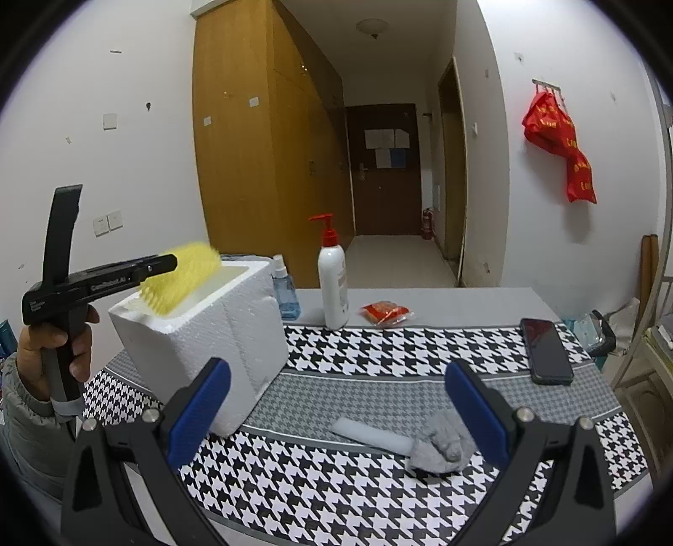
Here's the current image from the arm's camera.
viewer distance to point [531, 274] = 1155 millimetres
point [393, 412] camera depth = 281 millimetres
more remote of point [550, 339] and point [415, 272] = point [415, 272]
